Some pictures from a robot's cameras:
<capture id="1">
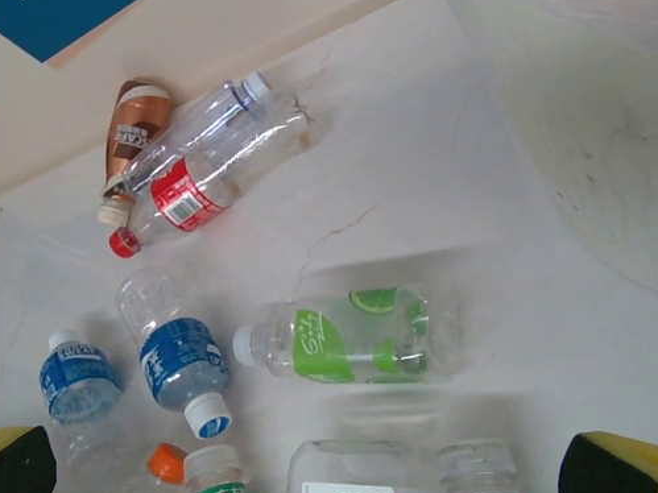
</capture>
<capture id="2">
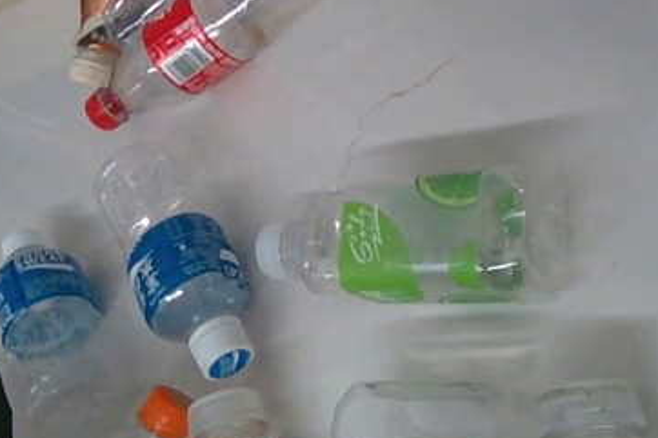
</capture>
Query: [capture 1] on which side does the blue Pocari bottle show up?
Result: left
